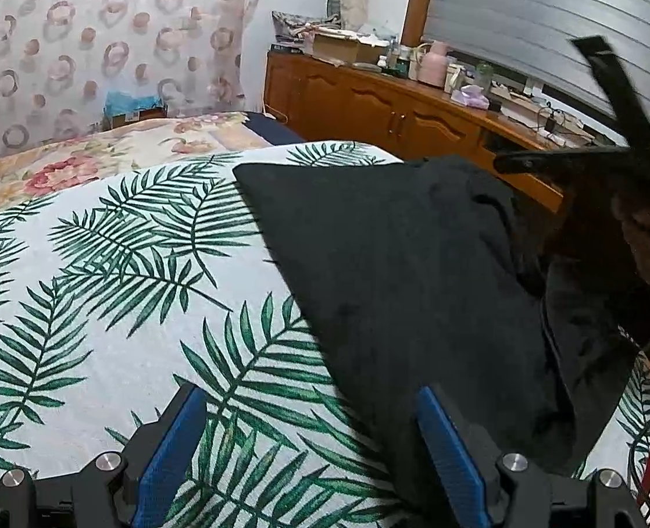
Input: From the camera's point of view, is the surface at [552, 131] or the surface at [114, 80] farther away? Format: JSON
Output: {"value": "surface at [114, 80]"}
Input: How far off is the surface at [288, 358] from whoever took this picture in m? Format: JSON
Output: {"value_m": 0.184}
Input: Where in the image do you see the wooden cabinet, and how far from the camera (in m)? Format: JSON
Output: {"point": [378, 107], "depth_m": 1.517}
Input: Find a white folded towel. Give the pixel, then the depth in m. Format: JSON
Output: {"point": null, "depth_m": null}
